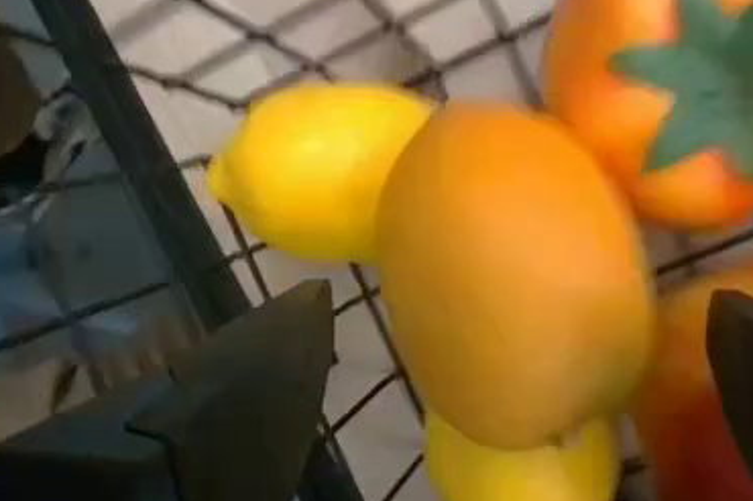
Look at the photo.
Input: Splitting the image with a vertical line between the green star-shaped stalk at x=719, y=60 and the yellow lemon at x=310, y=161, is the yellow lemon at x=310, y=161 in the left or right part?
Output: left
Input: Which gripper side, left or right, should face away from the green star-shaped stalk at x=719, y=60 for a sideways push, as the camera sees it?
Output: left
